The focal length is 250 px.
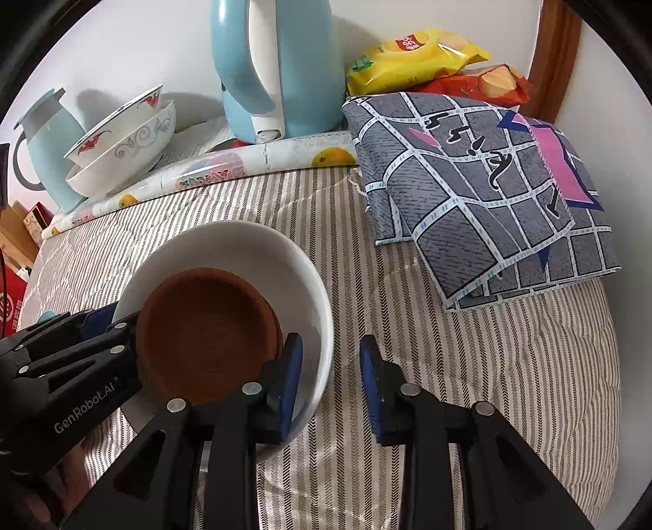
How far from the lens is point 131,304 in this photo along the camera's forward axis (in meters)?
0.107

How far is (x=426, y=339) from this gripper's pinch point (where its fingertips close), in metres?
0.061

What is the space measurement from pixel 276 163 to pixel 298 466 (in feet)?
0.773

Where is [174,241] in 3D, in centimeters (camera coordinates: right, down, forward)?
(-8.8, -2.0, 12.0)

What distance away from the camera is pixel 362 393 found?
0.135 m

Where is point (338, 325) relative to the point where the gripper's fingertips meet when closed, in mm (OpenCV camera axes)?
(3, -7, 25)

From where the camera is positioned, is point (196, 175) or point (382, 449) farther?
point (196, 175)

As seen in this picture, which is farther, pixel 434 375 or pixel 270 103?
pixel 270 103

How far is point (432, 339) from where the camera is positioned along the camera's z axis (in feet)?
0.479

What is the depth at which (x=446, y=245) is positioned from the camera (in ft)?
0.393

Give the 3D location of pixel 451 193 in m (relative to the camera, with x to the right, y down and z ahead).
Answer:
(0.065, -0.046, 0.120)

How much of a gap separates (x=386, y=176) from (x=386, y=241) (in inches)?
1.78

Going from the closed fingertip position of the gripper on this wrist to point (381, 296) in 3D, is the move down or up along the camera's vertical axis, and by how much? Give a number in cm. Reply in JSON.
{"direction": "up", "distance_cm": 2.4}

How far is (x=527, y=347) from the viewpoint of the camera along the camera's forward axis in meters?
0.138

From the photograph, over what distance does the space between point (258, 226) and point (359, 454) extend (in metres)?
0.137

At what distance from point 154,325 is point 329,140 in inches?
7.78

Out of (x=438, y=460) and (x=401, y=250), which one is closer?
(x=438, y=460)

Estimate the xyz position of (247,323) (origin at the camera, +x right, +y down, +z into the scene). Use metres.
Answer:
(-0.040, 0.022, 0.114)

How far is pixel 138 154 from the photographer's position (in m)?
0.204

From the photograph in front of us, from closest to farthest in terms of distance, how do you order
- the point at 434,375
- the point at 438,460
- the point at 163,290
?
the point at 438,460 → the point at 163,290 → the point at 434,375

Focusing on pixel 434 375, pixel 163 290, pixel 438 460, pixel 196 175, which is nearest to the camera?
pixel 438 460

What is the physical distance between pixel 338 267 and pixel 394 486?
0.150 m

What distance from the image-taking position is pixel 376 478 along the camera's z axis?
110mm

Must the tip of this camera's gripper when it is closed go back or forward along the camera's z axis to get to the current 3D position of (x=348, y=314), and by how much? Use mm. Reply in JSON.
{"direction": "forward", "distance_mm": 29}

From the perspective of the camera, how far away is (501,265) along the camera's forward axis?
102 millimetres

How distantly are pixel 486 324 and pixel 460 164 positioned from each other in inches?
4.58

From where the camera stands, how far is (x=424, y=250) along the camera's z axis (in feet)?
0.429
